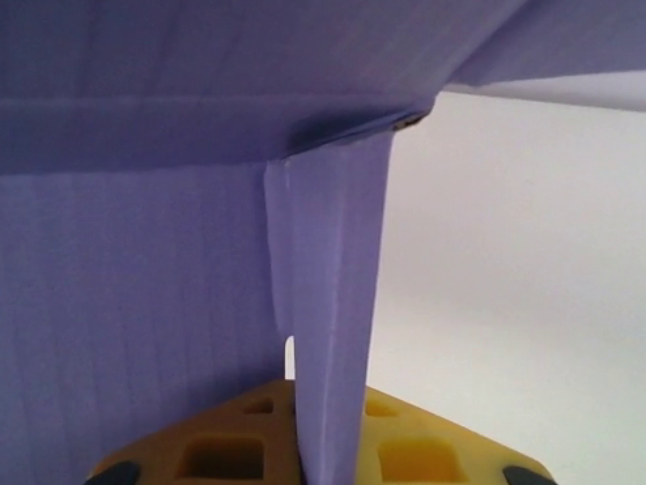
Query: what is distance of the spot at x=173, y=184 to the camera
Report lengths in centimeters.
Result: The depth is 9.1 centimeters.
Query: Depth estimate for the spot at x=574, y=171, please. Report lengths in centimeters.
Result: Roughly 45.1 centimeters from the viewpoint.
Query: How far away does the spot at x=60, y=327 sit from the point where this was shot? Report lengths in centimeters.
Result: Around 8.8 centimeters.
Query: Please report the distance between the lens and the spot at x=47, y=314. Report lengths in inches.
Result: The spot at x=47, y=314 sits about 3.4 inches away.
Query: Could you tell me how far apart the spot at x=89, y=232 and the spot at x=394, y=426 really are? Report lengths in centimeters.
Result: About 5.9 centimeters.
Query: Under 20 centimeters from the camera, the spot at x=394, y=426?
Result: yes
